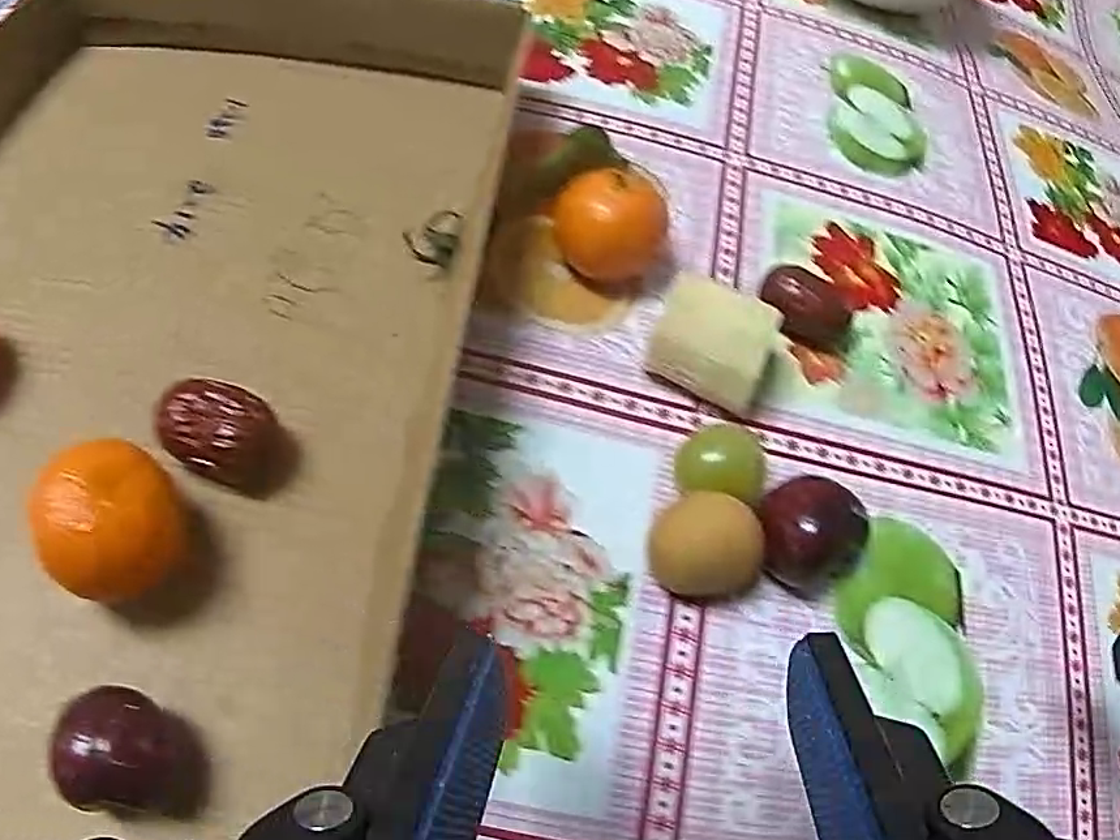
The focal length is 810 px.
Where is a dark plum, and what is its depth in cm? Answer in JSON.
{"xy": [812, 528], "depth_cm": 19.2}
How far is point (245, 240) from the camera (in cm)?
21.3
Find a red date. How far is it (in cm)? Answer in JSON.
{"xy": [217, 433], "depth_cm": 16.6}
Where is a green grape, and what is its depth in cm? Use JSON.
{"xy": [721, 457], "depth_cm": 20.0}
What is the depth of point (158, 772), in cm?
12.8
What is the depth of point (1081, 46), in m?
0.447
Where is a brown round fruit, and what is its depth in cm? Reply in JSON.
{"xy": [706, 541], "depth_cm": 18.3}
